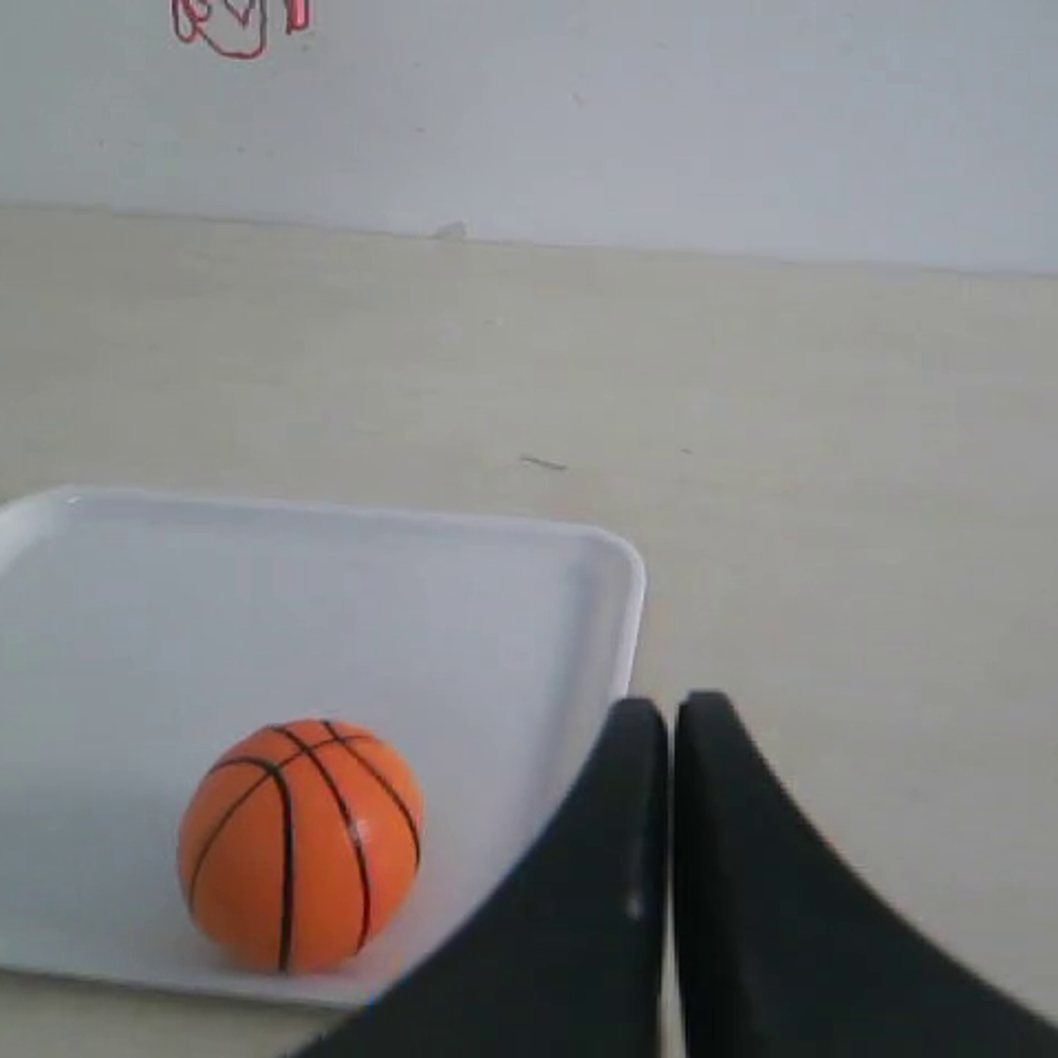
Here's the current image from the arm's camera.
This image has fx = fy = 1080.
Q1. Width across the ball, please.
A1. 56 mm

Q2. What's the range from the camera to the ball?
A2. 257 mm

